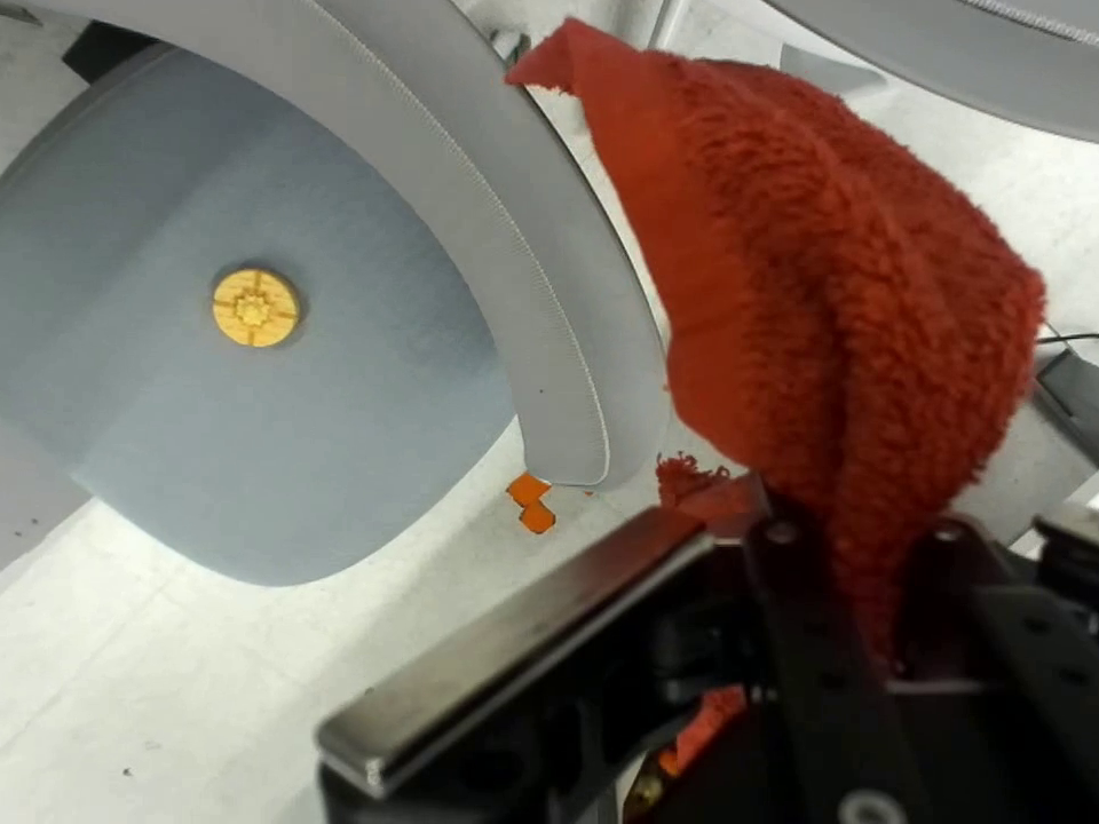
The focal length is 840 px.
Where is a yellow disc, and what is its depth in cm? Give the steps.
Location: (254, 308)
Opposite edges: (212, 307), (300, 307)
Size in the image = 300 − 212 = 88 px
Physical size ≈ 7.6 cm
Distance = focal length × physical size / size in the image = 840 × 7.6 / 88 = 72.5 cm
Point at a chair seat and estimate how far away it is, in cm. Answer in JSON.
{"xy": [173, 434], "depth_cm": 80.9}
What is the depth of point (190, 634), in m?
1.352
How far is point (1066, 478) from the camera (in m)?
1.405
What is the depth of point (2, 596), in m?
1.283
